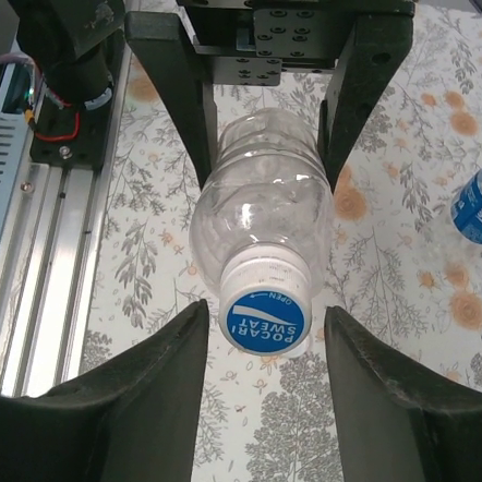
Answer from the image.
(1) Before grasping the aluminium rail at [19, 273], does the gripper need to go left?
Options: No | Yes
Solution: Yes
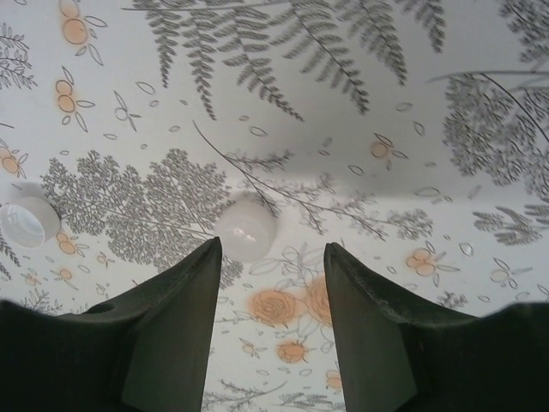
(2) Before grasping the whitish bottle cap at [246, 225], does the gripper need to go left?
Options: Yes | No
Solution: Yes
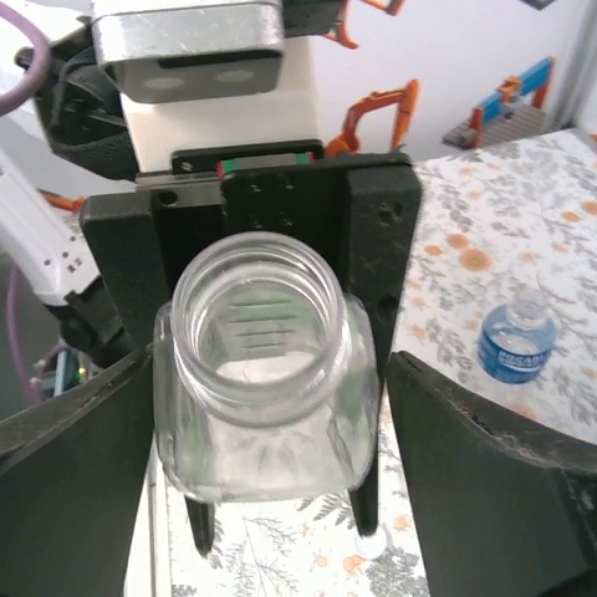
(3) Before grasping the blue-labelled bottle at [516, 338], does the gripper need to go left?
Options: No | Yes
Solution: No
